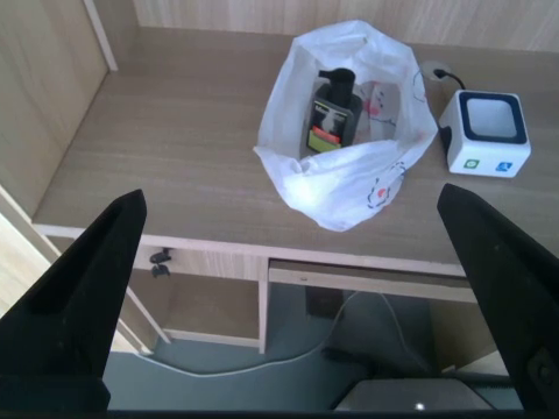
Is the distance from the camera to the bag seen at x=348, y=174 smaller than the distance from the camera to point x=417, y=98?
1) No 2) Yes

2)

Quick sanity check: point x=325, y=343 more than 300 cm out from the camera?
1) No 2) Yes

1)

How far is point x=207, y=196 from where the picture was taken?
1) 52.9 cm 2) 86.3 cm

1)

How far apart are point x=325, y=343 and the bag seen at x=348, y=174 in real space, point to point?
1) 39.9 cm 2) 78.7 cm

2)

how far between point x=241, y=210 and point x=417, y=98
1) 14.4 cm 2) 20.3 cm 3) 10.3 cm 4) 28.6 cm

4)

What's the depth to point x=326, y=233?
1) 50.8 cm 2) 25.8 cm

1)

